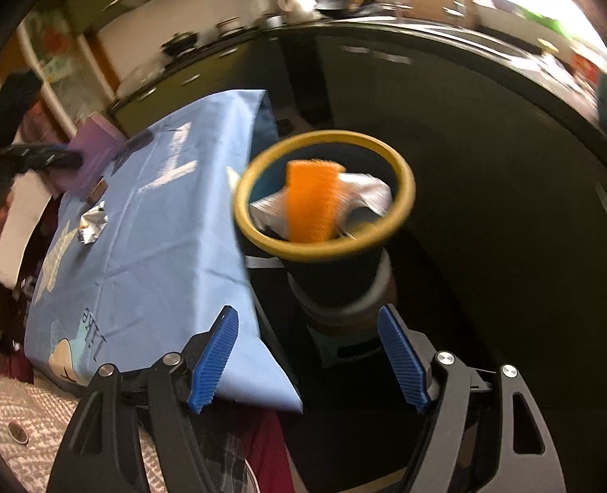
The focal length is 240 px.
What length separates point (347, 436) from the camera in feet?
2.001

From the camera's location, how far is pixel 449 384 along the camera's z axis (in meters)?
0.056

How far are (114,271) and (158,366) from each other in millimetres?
255

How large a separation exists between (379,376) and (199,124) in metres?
0.872

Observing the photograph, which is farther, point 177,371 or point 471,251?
point 471,251

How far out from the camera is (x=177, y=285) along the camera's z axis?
0.664 feet

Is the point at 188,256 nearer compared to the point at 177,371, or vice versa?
the point at 177,371

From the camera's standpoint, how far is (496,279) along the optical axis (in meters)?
0.478

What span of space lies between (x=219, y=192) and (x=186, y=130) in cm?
25.6

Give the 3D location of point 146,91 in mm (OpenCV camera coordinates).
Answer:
(-1153, -1141, 1228)

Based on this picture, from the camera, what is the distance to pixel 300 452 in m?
0.605

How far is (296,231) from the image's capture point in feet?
1.051

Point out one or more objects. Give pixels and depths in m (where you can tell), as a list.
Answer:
- orange mesh sleeve (311, 198)
- bin (327, 250): 0.240 m
- tablecloth (157, 246): 0.239 m
- crumpled foil wrapper (91, 226)
- brown tray (97, 190)
- box (95, 155)

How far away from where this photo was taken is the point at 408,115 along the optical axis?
55.0cm

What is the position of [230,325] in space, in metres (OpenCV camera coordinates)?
(-0.033, 0.036, 0.103)

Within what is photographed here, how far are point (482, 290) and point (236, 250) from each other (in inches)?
26.39

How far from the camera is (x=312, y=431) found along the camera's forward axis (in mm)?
644

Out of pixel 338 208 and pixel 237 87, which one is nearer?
pixel 338 208
